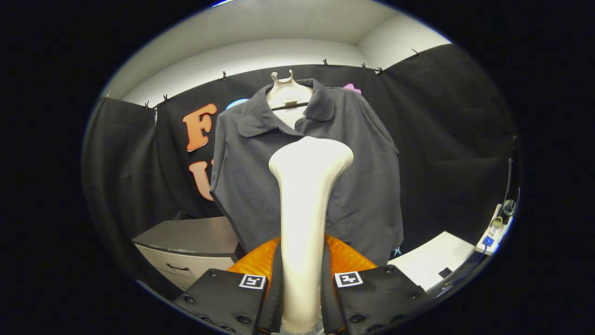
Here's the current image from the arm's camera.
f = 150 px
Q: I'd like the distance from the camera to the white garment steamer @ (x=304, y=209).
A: 11.6 cm
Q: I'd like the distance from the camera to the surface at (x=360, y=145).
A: 33.5 cm
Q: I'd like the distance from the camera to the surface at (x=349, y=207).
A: 32.8 cm
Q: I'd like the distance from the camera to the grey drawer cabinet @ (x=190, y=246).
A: 31.8 cm
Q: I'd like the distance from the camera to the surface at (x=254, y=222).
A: 31.3 cm
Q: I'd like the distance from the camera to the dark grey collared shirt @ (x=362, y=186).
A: 33.1 cm
